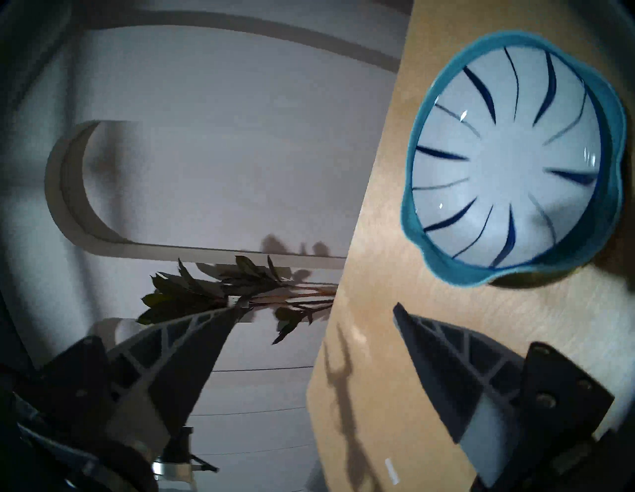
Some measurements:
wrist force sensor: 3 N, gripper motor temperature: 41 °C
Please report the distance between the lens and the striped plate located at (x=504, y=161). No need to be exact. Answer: 21 centimeters.
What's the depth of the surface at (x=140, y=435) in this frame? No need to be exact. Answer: 6 centimeters.
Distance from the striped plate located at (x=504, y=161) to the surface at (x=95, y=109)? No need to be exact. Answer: 165 centimeters.
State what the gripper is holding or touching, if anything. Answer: The gripper isn't holding anything; its jaws are open and empty.
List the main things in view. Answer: bowl, leafy plant, wooden surface, gripper jaws, wall
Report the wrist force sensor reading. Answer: 3 N
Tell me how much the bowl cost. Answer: I can't tell the bowl's price from a photo.
